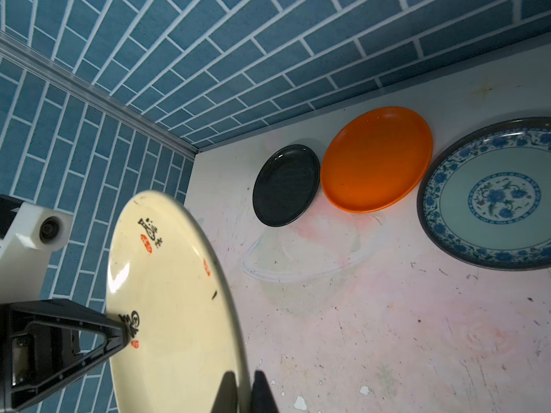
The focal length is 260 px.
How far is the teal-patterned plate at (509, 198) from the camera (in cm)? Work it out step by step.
Physical size ≈ 15.0 cm
Edges: (508, 121), (508, 269)
Size in pixels = 269 - 121 = 148 px
Depth = focal length × physical size / size in pixels = 260 × 15.0 / 148 = 26.4 cm
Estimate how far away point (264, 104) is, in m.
0.541
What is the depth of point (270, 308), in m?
0.460
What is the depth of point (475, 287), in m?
0.276
